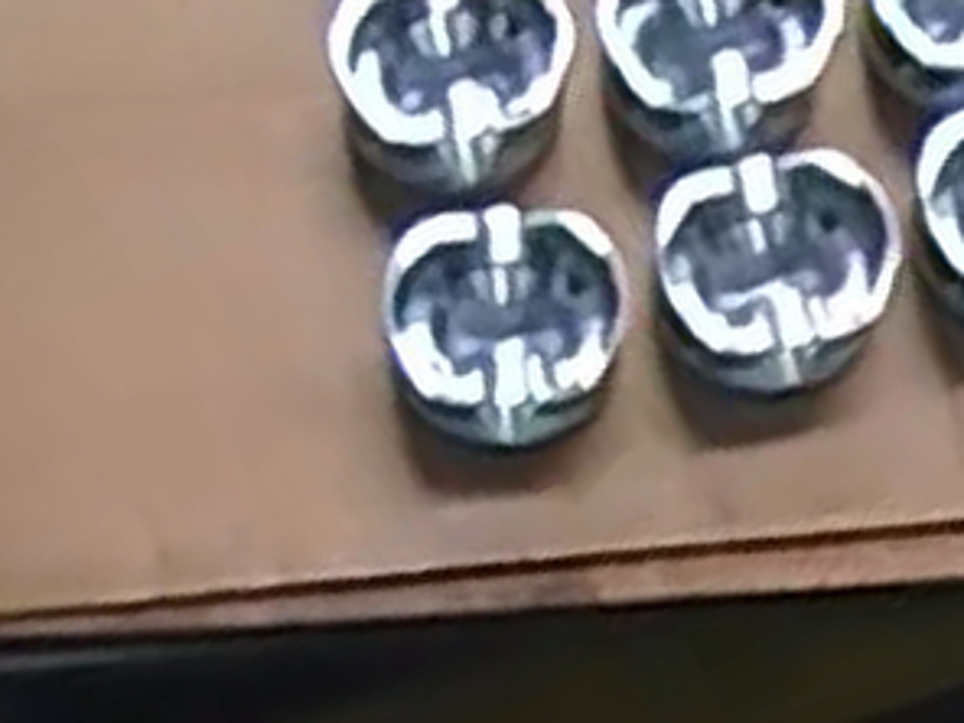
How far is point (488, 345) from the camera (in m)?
0.90
